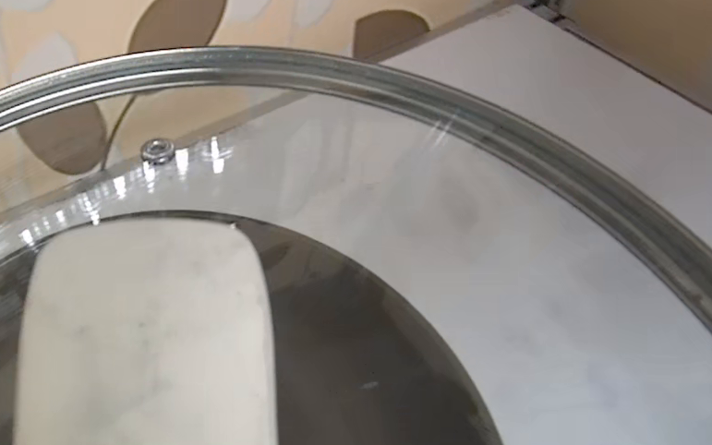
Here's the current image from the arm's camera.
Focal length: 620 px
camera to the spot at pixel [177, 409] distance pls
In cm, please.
8.3 cm
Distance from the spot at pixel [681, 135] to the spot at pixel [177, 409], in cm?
60.9 cm
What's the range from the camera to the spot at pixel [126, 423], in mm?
79 mm
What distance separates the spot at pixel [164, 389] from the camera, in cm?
8.3 cm
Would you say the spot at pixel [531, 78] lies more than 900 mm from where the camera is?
nope
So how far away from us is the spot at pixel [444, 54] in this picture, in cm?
67.6 cm
